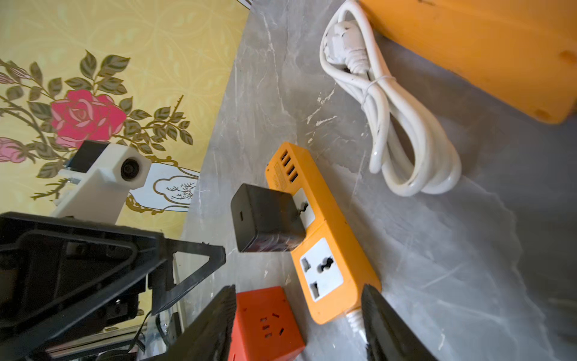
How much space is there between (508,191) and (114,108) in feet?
2.039

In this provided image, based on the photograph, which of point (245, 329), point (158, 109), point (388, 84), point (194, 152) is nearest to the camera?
point (388, 84)

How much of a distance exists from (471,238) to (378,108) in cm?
9.3

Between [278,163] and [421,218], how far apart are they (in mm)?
139

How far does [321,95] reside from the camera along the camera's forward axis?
0.781 feet

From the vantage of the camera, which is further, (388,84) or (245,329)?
(245,329)

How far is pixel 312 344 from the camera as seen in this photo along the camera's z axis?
18.5 cm

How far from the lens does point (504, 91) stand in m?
0.111

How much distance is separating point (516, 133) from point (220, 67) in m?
0.551

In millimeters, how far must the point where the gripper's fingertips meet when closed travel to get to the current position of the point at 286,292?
139

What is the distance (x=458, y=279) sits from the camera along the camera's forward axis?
0.120 meters

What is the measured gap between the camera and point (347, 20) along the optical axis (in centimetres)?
18.9

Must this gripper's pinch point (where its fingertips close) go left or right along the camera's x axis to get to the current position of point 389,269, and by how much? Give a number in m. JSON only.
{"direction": "right", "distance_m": 0.070}

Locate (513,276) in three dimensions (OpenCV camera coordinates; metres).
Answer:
(0.113, 0.046, 0.104)

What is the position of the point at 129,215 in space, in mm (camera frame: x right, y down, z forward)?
(-428, 82, 526)

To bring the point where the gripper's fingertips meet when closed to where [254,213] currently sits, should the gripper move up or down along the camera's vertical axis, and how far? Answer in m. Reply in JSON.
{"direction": "up", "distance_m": 0.028}

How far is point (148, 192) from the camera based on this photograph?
1.738 feet

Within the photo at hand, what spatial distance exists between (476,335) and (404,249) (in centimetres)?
5.2

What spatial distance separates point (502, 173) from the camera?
11.4cm

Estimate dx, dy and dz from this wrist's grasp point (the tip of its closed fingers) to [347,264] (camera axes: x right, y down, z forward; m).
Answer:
(0.037, 0.003, 0.047)

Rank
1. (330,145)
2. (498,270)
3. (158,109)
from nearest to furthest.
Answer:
(498,270)
(330,145)
(158,109)

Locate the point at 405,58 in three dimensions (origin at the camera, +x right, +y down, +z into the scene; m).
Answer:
(0.094, -0.096, 0.170)

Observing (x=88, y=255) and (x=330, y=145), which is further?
(x=330, y=145)

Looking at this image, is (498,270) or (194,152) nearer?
(498,270)

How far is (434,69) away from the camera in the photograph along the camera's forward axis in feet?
0.496

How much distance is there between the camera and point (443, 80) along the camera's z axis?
0.146 m

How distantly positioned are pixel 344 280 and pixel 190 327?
0.102m
